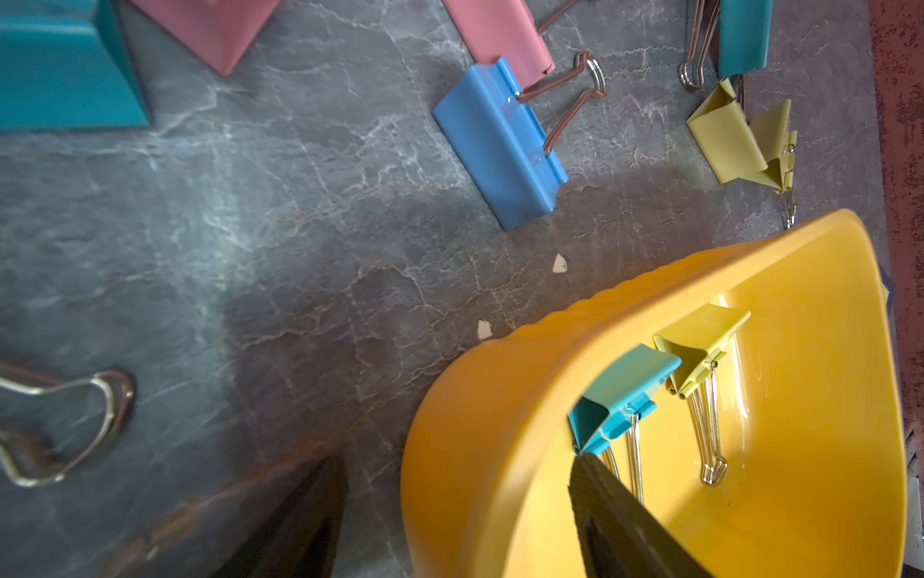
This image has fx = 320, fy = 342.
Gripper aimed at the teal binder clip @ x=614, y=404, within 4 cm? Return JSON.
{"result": false}
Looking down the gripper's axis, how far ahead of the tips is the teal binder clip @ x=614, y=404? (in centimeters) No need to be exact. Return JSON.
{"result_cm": 3}
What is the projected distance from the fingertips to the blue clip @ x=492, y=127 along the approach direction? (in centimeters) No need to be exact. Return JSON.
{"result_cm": 5}
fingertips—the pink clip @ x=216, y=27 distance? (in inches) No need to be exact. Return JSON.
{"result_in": 5}
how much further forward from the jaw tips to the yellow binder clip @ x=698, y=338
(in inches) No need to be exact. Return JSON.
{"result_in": 3}
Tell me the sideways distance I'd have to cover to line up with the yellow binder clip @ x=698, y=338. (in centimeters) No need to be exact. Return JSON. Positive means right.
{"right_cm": 12}
